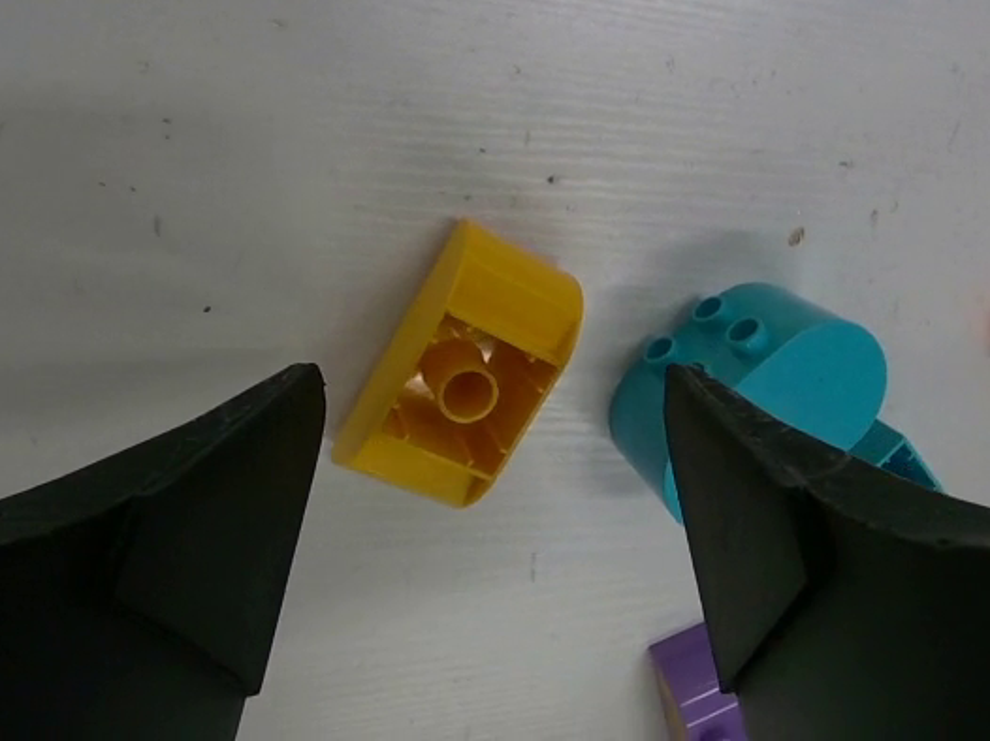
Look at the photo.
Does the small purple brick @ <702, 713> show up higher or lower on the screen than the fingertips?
lower
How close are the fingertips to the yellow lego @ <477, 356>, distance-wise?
0.012 m
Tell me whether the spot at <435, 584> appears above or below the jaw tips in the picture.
below
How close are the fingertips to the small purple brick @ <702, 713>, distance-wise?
0.143 m
